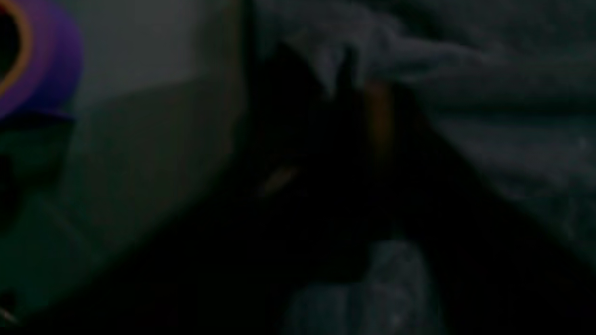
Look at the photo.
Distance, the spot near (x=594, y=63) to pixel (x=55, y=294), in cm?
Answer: ~21.7 centimetres
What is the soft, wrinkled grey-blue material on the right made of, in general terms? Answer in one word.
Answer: Fabric
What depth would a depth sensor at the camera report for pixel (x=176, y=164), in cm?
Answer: ~14.3 centimetres
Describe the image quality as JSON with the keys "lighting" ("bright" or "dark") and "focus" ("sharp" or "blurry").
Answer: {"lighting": "dark", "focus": "blurry"}
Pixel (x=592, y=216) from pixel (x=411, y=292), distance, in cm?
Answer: ~7.5 centimetres
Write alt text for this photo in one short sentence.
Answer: A dim, blurry close-up of dark gripper parts over wrinkled grey-blue cloth, with a round purple object at the upper left.
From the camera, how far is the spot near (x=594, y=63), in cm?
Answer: ~12.4 centimetres
